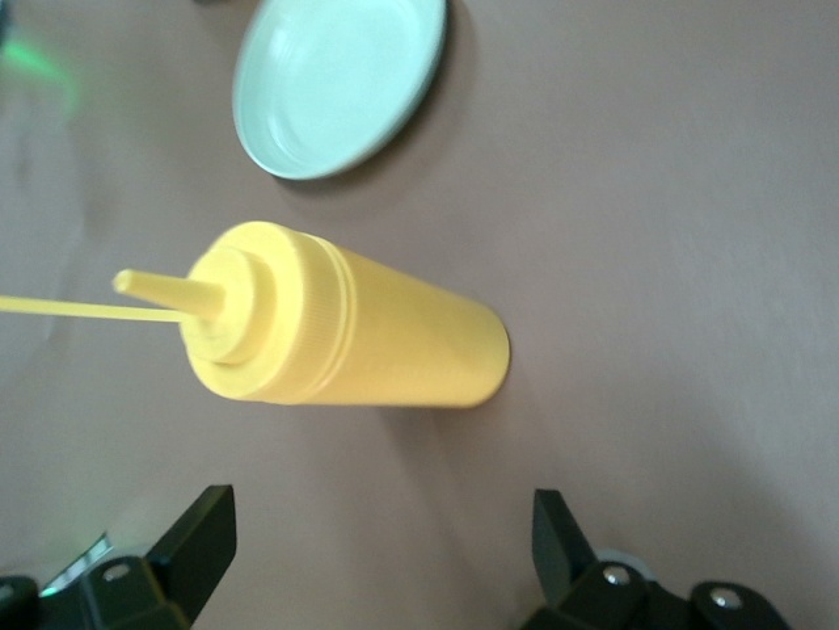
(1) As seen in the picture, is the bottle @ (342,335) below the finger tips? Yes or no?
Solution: No.
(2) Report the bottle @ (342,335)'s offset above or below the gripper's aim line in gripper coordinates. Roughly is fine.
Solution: It's 0.05 m up in the gripper's frame.
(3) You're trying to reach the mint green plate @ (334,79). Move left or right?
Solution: Confirmed: left.
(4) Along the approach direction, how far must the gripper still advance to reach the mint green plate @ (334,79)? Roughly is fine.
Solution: Roughly 0.26 m ahead of the tips.
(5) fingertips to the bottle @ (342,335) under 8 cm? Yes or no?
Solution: Yes.
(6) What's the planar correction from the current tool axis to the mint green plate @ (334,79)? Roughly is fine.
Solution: Move 0.06 m left and 0.22 m up.
